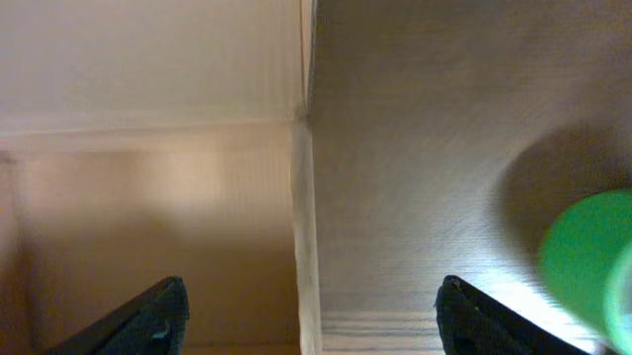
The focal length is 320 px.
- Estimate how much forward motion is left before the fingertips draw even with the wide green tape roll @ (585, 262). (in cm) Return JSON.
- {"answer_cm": 6.2}
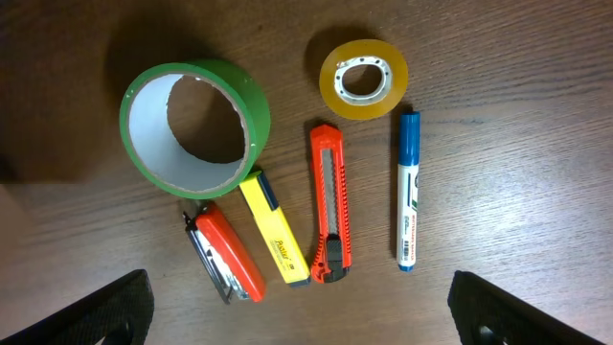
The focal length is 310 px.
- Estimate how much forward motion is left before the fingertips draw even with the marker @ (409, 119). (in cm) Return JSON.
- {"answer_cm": 14.2}
